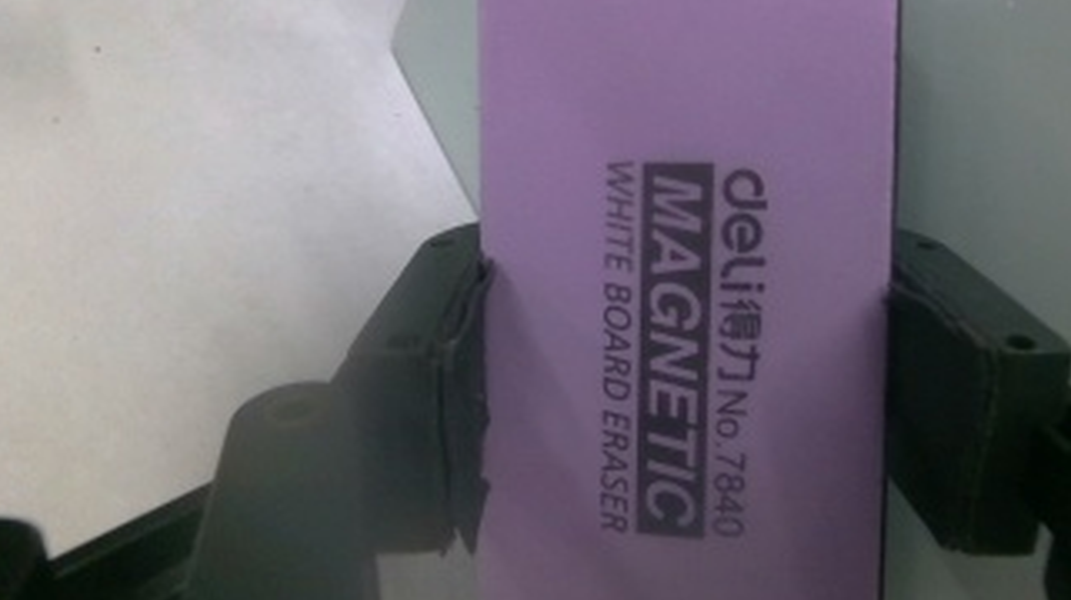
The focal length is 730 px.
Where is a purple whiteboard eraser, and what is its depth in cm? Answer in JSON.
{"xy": [692, 8], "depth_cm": 7.8}
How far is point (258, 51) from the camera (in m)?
0.196
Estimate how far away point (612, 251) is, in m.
0.079
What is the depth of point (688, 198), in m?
0.078
